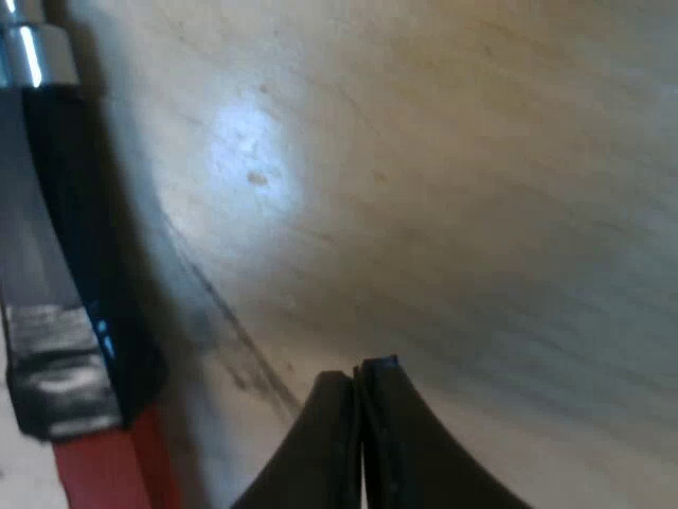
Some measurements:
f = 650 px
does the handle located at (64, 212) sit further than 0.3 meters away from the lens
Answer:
no
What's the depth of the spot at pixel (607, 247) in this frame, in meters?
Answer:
roughly 0.155 meters
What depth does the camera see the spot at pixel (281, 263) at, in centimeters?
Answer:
roughly 15.7 centimeters
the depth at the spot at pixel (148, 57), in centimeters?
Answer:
roughly 14.6 centimeters
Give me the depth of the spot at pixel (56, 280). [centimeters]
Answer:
roughly 13.5 centimeters
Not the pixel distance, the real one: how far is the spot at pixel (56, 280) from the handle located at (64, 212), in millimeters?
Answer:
roughly 14 millimeters
